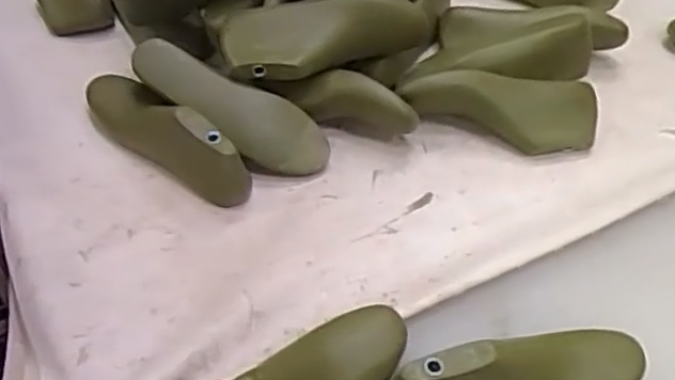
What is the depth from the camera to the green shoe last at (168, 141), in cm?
80.2
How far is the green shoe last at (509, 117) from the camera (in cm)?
86.2
